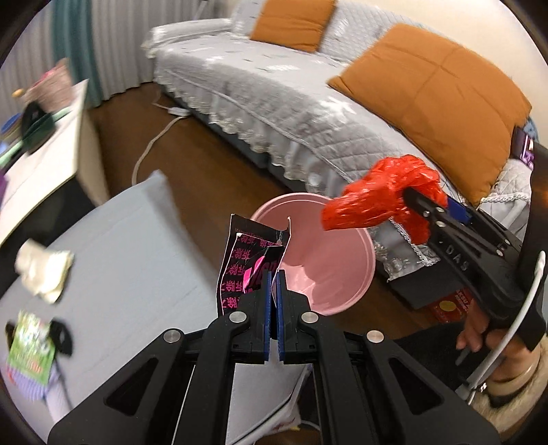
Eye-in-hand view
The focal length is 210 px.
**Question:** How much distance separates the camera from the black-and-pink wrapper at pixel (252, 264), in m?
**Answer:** 0.128 m.

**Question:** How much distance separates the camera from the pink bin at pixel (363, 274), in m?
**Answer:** 0.370 m.

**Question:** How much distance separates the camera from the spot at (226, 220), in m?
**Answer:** 0.708 m.

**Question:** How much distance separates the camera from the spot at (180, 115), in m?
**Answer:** 1.042 m.

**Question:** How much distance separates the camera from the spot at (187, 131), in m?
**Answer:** 0.977 m.

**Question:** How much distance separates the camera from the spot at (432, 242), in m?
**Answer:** 0.105 m.

